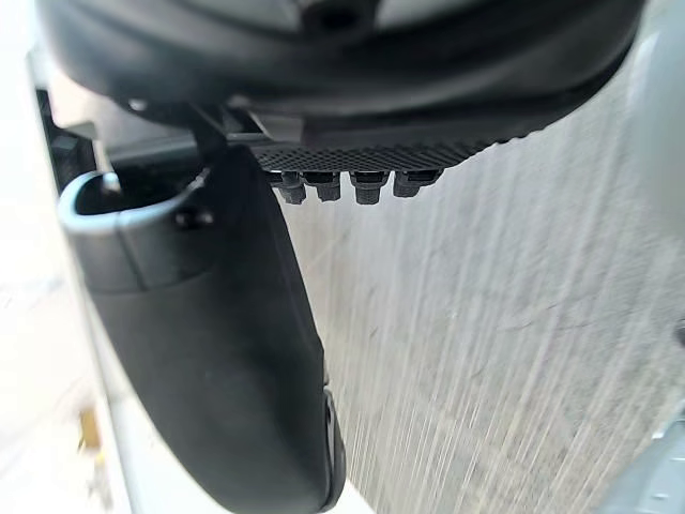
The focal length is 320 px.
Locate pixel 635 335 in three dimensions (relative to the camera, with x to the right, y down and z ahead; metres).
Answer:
(0.469, 0.118, 0.523)

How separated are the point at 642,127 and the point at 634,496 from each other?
627 millimetres

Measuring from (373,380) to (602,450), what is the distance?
613 mm

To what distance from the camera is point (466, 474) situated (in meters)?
0.836

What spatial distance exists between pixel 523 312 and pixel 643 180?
29.8 centimetres

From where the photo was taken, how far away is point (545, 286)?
2.027ft

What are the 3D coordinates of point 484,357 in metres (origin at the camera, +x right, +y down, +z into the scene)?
(0.315, 0.217, 0.743)

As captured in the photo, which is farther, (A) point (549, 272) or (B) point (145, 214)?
(A) point (549, 272)

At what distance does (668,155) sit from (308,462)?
644mm

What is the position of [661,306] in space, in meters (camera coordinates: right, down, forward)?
(0.484, 0.067, 0.490)

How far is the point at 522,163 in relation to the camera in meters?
0.612

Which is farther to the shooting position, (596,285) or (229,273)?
(596,285)

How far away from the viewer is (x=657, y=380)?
0.509 metres

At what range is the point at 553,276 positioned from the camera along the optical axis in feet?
1.980

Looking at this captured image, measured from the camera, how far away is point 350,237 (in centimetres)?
104.0

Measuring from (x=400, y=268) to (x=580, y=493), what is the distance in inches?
23.60

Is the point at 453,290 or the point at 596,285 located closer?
the point at 596,285

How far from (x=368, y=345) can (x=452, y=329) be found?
337 millimetres

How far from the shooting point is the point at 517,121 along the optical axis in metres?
0.056

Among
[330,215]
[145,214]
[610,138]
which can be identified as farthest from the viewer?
[330,215]

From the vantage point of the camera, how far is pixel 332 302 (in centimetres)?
117.2

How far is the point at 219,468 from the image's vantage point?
6.3cm

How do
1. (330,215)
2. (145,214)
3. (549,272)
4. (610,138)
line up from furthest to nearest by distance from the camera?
1. (330,215)
2. (549,272)
3. (610,138)
4. (145,214)
